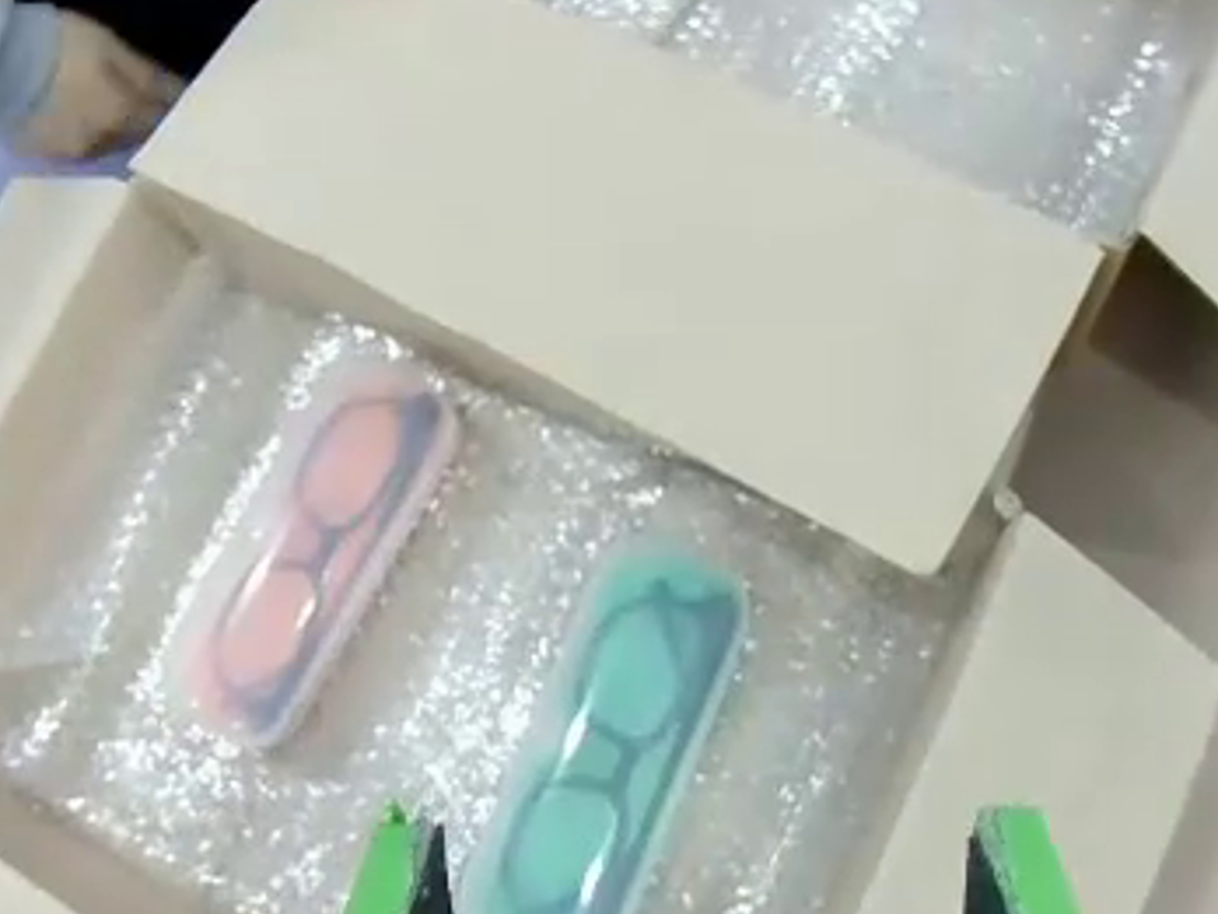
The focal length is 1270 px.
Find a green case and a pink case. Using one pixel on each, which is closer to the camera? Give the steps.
Green case: pixel (614, 765), depth ≈ 45.7 cm
Pink case: pixel (316, 555), depth ≈ 50.9 cm
Compare the depths: 45.7 < 50.9
Closer to the camera: green case
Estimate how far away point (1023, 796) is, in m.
0.371
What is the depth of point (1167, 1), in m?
0.516
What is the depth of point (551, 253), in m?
0.468
